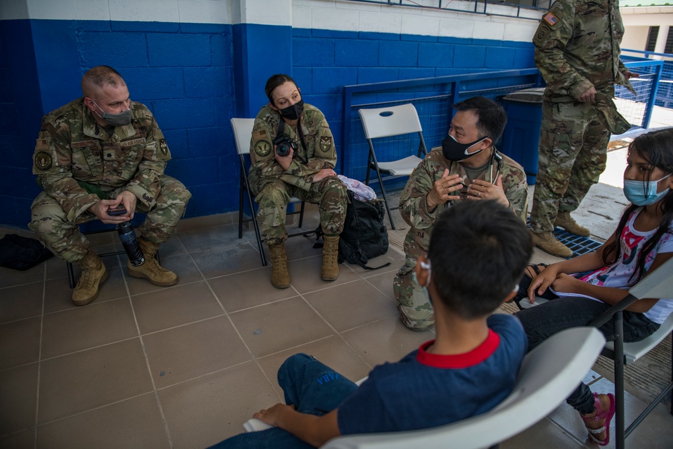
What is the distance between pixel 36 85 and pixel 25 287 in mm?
1196

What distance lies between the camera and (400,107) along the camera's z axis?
3.99 metres

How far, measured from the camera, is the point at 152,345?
2.27 metres

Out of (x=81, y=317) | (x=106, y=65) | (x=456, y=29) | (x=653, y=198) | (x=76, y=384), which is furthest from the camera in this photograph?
(x=456, y=29)

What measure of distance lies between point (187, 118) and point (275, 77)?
85cm

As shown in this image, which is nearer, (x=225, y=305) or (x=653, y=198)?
(x=653, y=198)

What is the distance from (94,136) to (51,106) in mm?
445

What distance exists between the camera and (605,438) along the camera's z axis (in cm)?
168

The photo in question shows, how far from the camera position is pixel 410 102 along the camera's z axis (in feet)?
14.5

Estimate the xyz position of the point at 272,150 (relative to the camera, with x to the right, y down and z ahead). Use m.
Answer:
(-0.41, -0.47, 3.00)

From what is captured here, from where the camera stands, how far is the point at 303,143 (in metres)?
3.11

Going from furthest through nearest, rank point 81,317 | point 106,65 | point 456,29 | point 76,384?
point 456,29 → point 106,65 → point 81,317 → point 76,384

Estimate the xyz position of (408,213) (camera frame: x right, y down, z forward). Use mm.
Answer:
(351, -56, 2291)

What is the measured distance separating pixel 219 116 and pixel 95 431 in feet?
7.56

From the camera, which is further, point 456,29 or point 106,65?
point 456,29

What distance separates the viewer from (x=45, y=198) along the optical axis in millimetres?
2604

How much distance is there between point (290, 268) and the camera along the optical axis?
10.1ft

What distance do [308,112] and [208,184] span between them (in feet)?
3.34

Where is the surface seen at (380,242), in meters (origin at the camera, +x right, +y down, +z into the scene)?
(0.30, 0.12, 3.21)

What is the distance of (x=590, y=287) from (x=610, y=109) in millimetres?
1971

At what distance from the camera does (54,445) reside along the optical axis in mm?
1707

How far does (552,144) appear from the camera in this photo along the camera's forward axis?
326 centimetres

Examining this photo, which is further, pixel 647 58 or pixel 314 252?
pixel 647 58
